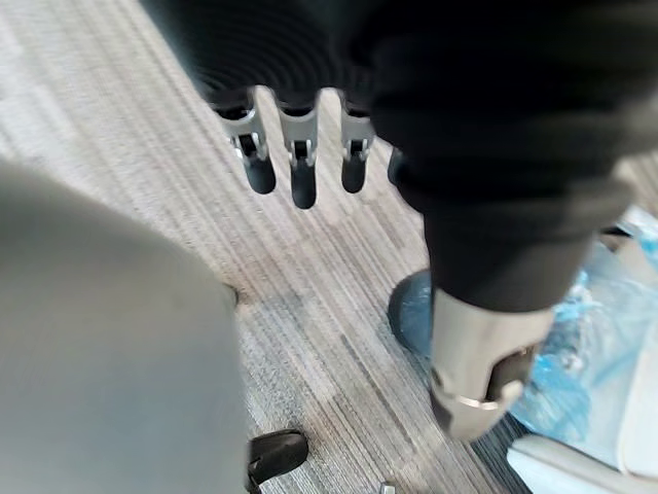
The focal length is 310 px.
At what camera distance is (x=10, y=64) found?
523 millimetres

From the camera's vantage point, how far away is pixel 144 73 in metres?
0.59

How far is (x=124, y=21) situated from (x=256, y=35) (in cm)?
77.6

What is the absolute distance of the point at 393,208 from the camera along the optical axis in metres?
0.71

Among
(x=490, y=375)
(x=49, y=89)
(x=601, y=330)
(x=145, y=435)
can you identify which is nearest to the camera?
(x=490, y=375)

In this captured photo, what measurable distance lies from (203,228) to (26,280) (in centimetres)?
47.5

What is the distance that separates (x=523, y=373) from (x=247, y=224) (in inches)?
22.81

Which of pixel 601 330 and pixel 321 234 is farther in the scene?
pixel 321 234

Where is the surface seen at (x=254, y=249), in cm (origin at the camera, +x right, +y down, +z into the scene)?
(-16.0, -1.2, 59.6)

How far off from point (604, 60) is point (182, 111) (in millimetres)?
695

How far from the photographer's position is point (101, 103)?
558mm

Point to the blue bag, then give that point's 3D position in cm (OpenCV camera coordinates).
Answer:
(607, 340), at (38.3, 12.1, 44.6)

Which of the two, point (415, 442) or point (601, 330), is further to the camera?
point (415, 442)

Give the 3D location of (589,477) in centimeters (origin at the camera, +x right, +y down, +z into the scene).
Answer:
(32.2, 28.4, 39.7)

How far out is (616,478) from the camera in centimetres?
37.9

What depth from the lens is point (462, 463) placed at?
653 mm

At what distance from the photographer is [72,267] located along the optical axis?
13.6cm

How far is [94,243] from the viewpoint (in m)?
0.15
